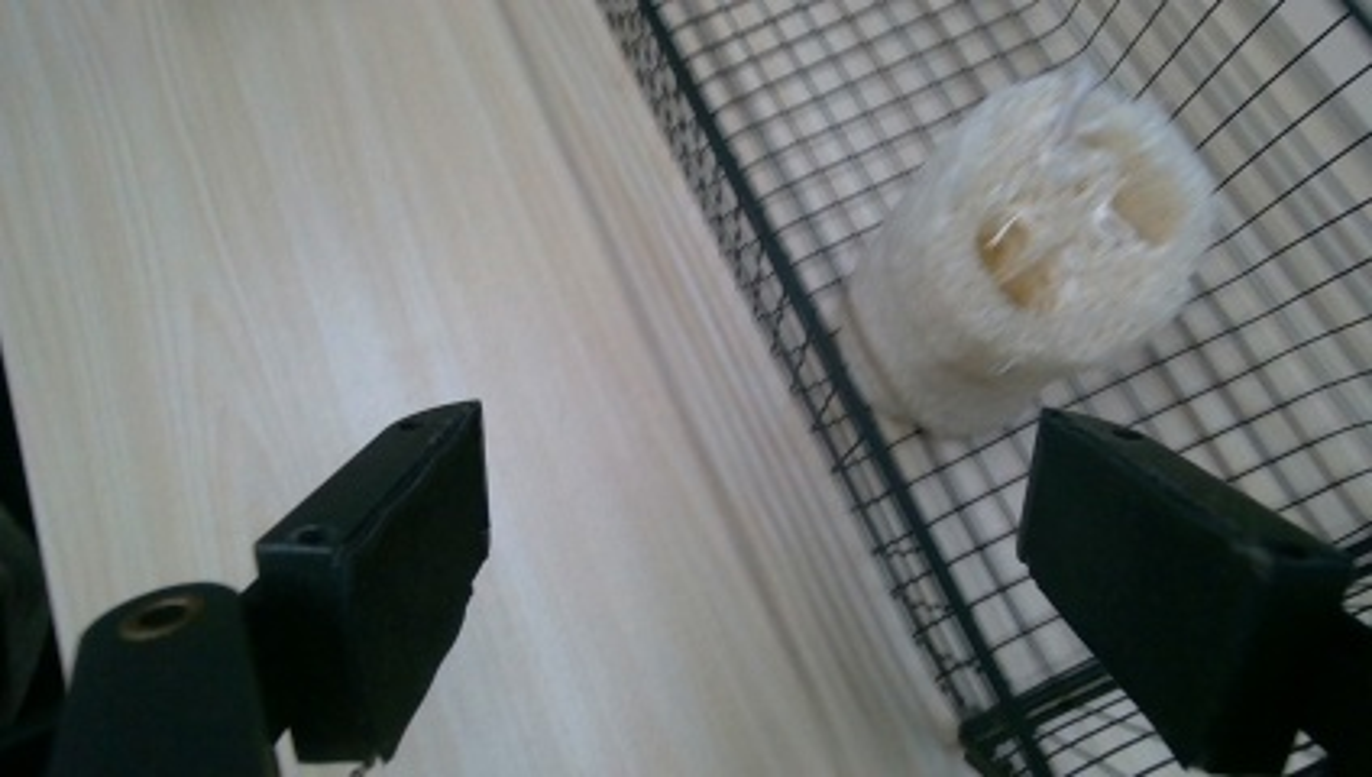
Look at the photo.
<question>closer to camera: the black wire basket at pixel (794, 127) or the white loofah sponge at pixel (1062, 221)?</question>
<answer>the white loofah sponge</answer>
